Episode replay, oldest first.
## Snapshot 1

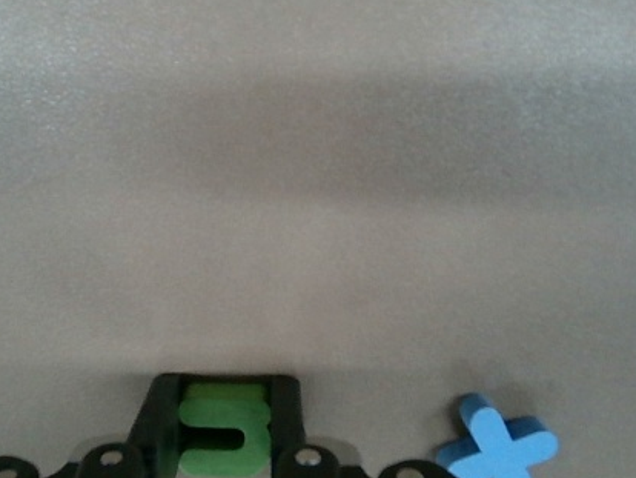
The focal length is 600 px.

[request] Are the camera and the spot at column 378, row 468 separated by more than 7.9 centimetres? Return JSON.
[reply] {"answer": true}
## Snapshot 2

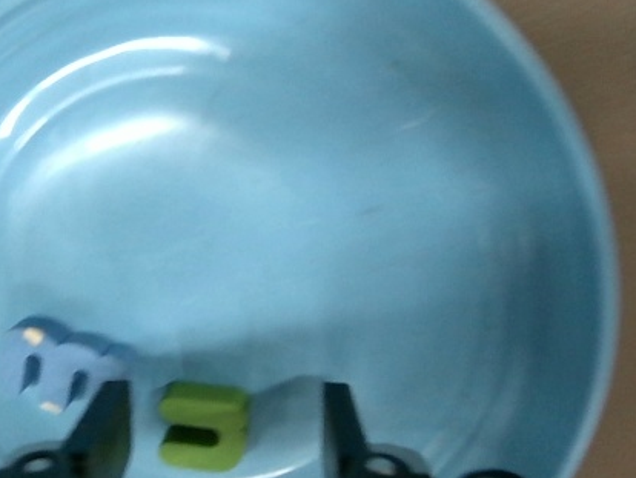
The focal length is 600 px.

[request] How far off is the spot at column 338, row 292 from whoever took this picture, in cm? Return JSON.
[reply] {"answer_cm": 16}
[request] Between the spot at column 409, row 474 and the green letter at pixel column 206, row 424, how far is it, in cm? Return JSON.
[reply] {"answer_cm": 6}
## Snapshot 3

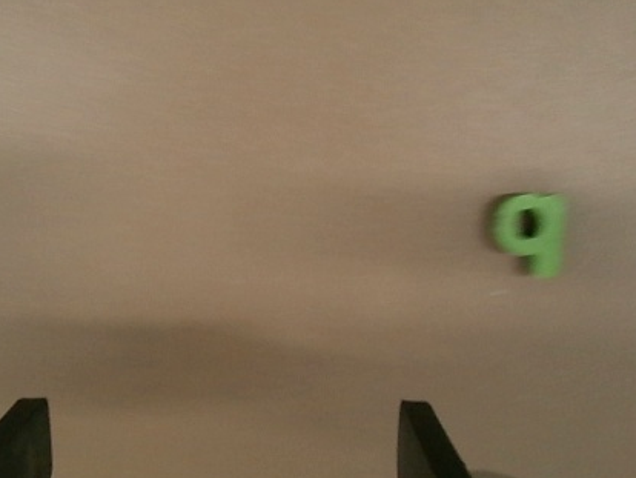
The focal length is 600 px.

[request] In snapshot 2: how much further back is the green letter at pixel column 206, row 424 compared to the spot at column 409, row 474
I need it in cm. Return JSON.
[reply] {"answer_cm": 4}
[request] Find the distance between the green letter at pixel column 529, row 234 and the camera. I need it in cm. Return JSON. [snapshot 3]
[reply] {"answer_cm": 24}
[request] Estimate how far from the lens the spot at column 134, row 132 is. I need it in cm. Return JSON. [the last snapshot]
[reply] {"answer_cm": 22}
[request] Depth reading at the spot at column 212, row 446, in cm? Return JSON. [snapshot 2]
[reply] {"answer_cm": 16}
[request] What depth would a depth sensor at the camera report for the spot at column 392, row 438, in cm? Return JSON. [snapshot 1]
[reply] {"answer_cm": 16}
